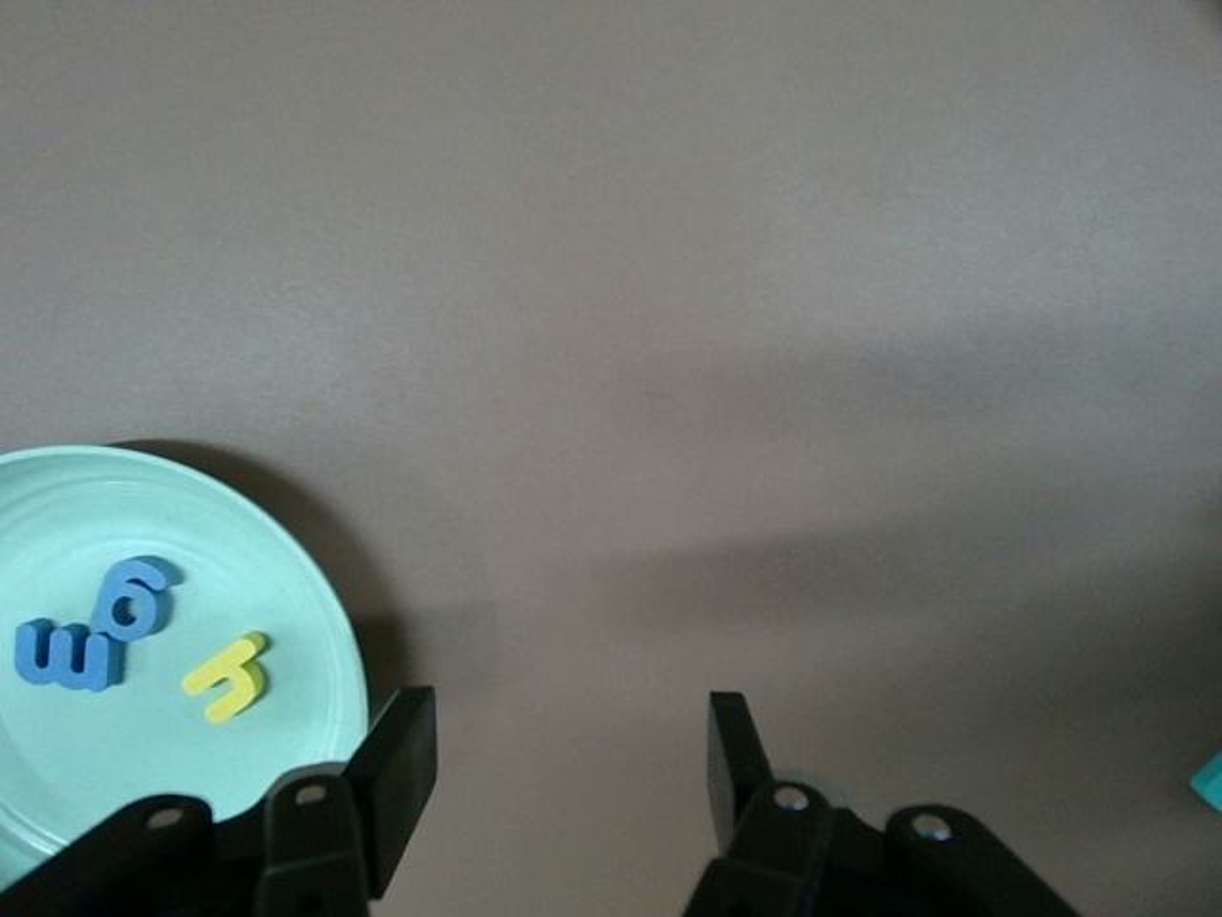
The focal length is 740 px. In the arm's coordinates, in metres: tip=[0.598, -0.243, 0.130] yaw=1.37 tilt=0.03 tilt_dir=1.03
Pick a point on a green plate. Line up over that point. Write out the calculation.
Green plate: at (83, 507)
Spot straight below the gripper: (581, 587)
Offset right in the image ≈ -0.191 m
Offset up in the image ≈ 0.040 m
Image right, in the arm's axes = (cos(yaw), sin(yaw)) = (cos(1.37), sin(1.37)) = (0.199, 0.980)
Image up, in the arm's axes = (-sin(yaw), cos(yaw)) = (-0.980, 0.199)
Move = offset right · image right + offset up · image up = -0.191 · (0.199, 0.980) + 0.040 · (-0.980, 0.199) = (-0.077, -0.179) m
Goal = tip + move = (0.598, -0.243) + (-0.077, -0.179) = (0.521, -0.422) m
Distance to move = √((-0.077)² + (-0.179)²) = 0.195 m
Lined up before the move (within 0.02 m)? 0.195 ≥ 0.02, so no
